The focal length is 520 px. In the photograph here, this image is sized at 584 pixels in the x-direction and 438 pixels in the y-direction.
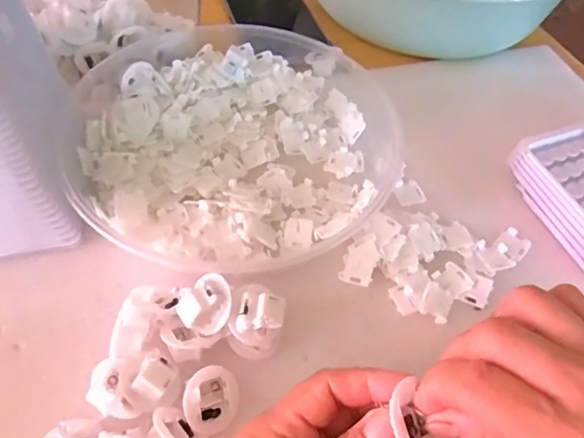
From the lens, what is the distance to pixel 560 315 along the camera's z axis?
0.196 m

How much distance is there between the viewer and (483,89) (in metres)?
0.477

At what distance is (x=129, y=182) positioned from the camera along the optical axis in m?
0.347

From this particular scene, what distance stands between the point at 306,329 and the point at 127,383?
10.4 centimetres

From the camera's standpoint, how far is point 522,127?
0.449 metres

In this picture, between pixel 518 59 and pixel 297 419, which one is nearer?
pixel 297 419

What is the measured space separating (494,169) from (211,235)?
0.242 m

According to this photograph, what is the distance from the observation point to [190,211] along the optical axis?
33.6 cm

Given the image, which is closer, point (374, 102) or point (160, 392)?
point (160, 392)

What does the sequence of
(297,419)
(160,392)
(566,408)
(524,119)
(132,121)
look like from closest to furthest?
(566,408) → (297,419) → (160,392) → (132,121) → (524,119)

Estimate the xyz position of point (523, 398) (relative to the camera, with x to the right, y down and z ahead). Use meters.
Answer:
(0.079, 0.061, 0.176)

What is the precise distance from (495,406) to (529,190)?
228 mm

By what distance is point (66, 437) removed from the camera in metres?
0.248

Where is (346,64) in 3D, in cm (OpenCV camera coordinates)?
(4.3, -12.0, 40.0)

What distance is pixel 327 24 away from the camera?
503 mm

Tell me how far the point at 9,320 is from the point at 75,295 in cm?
3.7

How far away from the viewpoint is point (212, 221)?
325 millimetres

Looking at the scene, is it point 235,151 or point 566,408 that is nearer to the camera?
point 566,408

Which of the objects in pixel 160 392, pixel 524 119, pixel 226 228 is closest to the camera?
pixel 160 392

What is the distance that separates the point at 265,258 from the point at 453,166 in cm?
19.2

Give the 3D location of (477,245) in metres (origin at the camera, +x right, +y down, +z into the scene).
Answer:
(0.123, 0.018, 0.341)

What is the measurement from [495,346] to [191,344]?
15.5 centimetres

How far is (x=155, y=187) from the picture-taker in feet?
1.128
